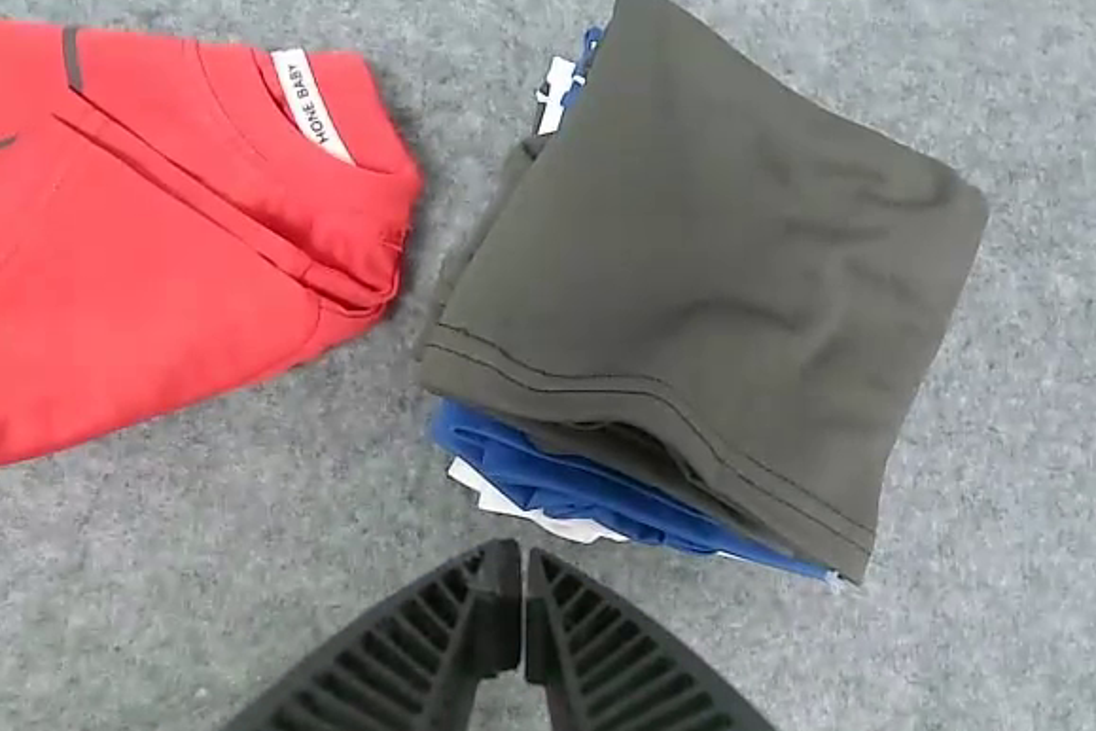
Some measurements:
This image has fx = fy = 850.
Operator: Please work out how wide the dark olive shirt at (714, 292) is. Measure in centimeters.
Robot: 15.7 centimeters.
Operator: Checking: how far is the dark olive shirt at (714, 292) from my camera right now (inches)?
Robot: 11.3 inches.
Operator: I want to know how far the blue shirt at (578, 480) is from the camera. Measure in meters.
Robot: 0.269 meters.
